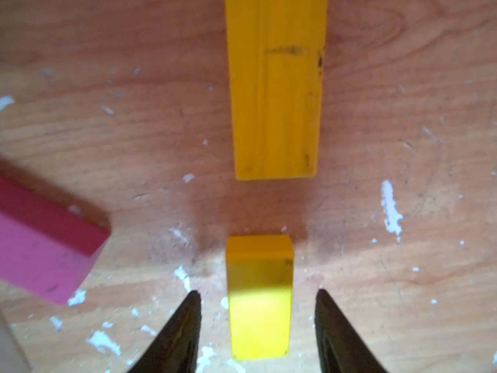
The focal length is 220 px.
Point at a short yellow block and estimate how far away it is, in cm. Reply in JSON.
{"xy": [258, 313], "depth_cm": 9.4}
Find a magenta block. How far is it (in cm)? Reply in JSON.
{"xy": [16, 239], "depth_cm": 7.7}
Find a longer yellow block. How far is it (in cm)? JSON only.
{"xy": [275, 84], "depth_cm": 6.8}
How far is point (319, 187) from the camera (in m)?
0.094
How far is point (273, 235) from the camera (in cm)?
9.7
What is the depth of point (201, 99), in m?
0.080
